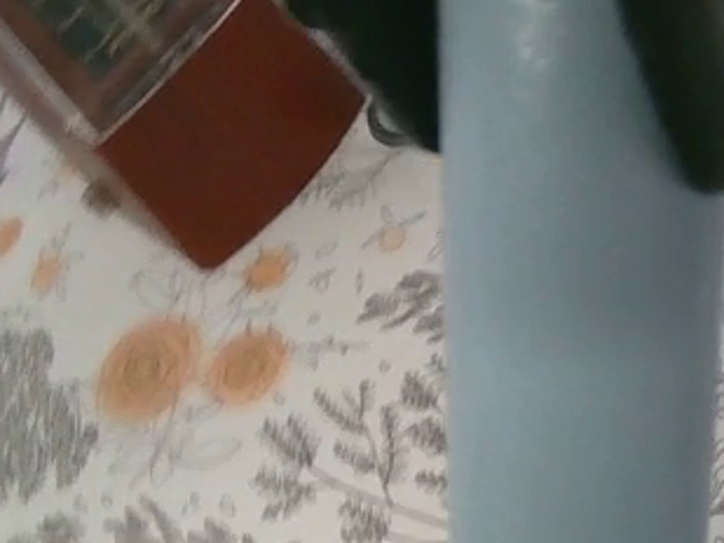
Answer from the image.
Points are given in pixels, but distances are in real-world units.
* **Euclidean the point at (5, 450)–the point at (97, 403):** 3.7 centimetres
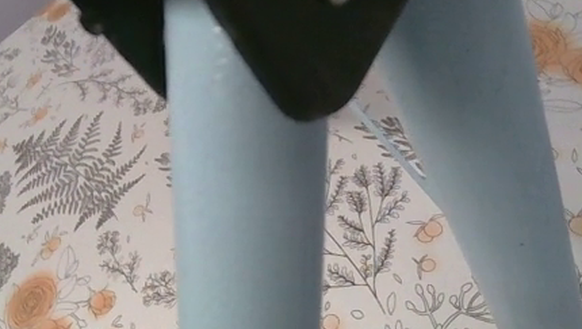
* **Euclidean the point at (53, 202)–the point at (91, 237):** 5.9 centimetres
